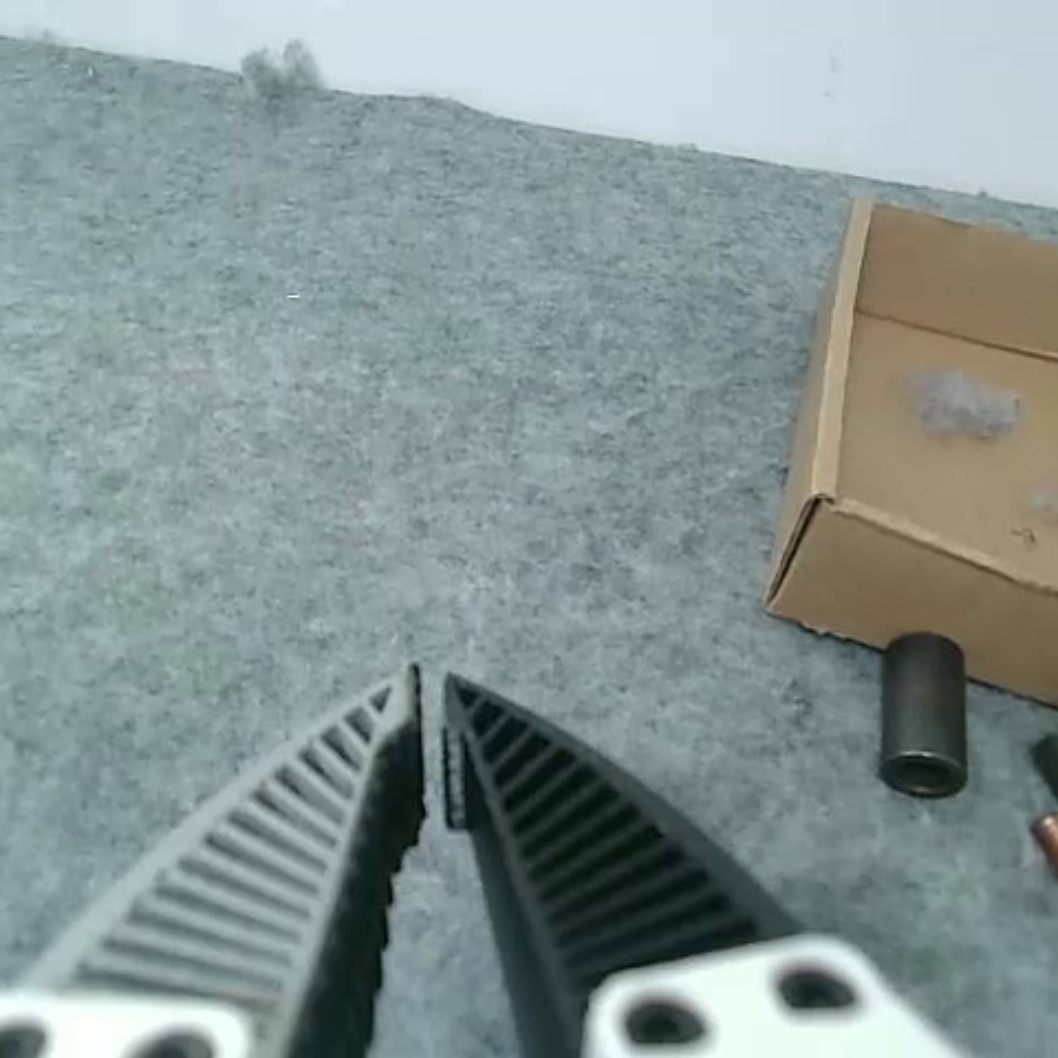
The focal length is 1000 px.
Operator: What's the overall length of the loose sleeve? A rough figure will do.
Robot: 4 centimetres
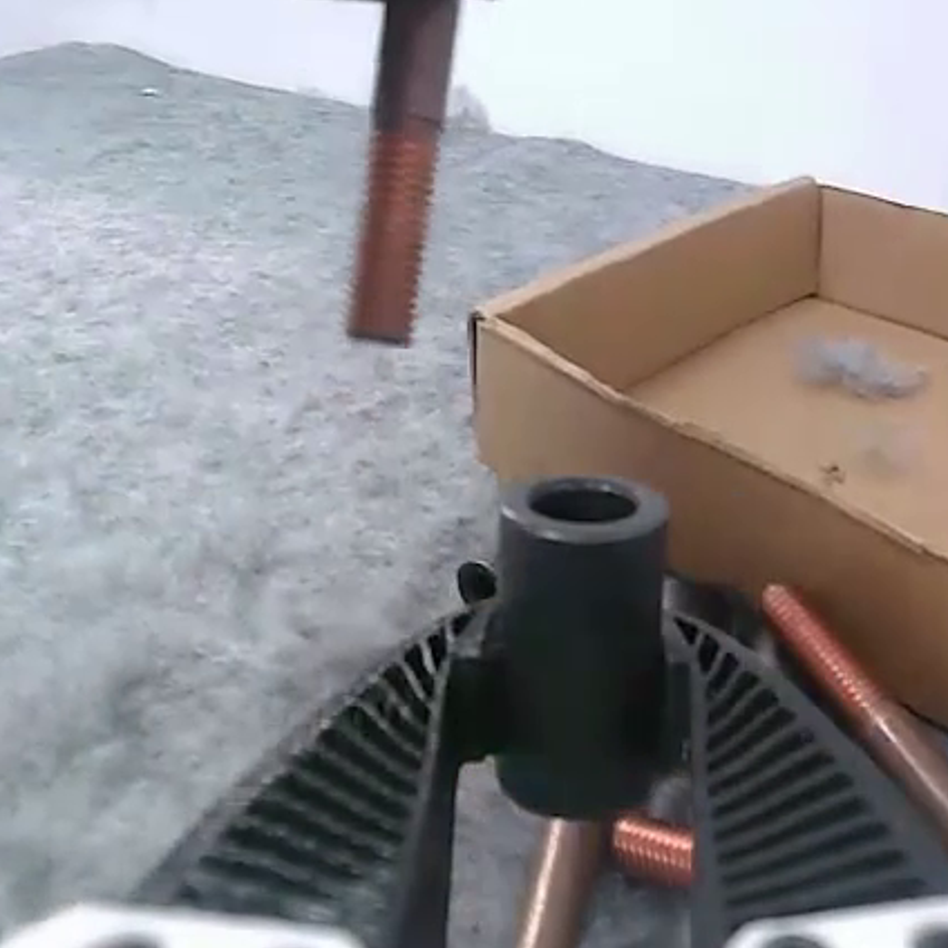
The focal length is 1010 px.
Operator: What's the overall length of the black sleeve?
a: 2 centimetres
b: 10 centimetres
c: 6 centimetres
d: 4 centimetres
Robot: d
